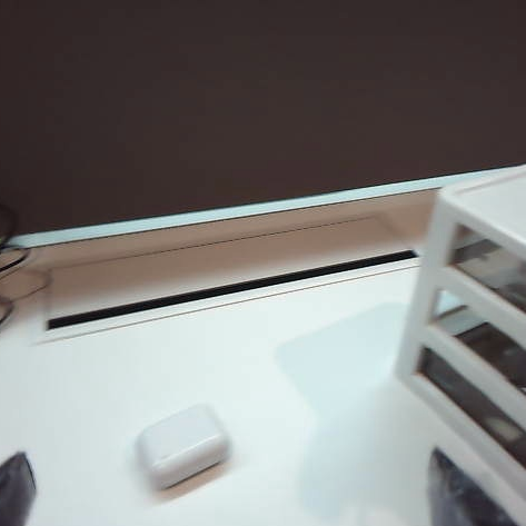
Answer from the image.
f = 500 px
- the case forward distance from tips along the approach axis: 16.1 cm.
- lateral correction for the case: Left.
